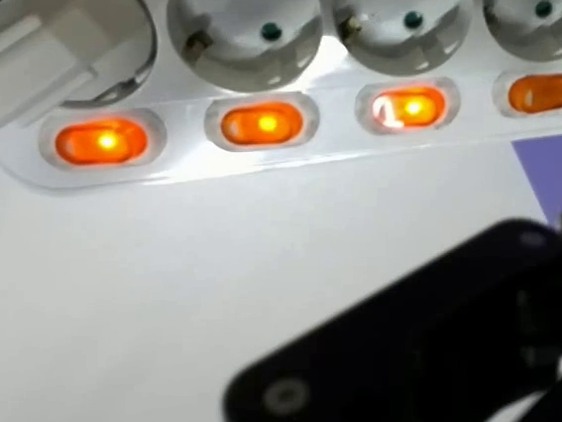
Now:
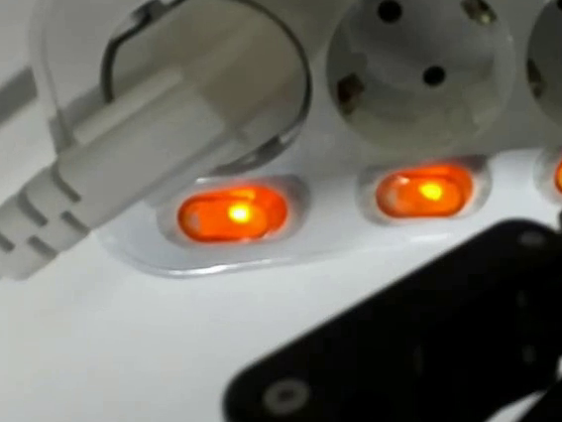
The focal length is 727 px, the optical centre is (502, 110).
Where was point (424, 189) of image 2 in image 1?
[261, 121]
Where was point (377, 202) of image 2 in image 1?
[222, 132]
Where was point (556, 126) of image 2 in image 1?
[371, 71]
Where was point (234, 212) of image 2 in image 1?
[102, 140]
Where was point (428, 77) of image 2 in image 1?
[267, 34]
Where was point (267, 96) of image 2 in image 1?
[114, 41]
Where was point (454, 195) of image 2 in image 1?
[286, 126]
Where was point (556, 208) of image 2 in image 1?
[376, 137]
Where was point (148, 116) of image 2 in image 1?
[14, 53]
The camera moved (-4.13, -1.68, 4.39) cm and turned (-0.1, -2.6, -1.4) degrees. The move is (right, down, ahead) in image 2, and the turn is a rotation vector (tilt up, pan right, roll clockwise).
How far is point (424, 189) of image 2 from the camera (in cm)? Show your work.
Same point in image 1: (261, 121)
Lens distortion: small
Corrected for the turn = (261, 121) rotated by (0.1, 2.6, 1.4) degrees = (297, 114)
Parallax in x = 297 - 424 = -127 px
Pixels from centre = 297 - 502 = -205 px
Depth = (focal length · move right - pixels from centre · move ahead) / parallax = (727 · (-4.13) - (-205) · 4.39) / (-127) = (-3002.51 - (-899.95)) / (-127) = -2102.56 / (-127) = 16.6 cm
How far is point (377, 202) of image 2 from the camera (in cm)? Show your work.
Same point in image 1: (222, 132)
Lens distortion: small
Corrected for the turn = (222, 132) rotated by (0.1, 2.6, 1.4) degrees = (259, 124)
Parallax in x = 259 - 377 = -118 px
Pixels from centre = 259 - 502 = -243 px
Depth = (focal length · move right - pixels from centre · move ahead) / parallax = (727 · (-4.13) - (-243) · 4.39) / (-118) = (-3002.51 - (-1066.77)) / (-118) = -1935.74 / (-118) = 16.4 cm
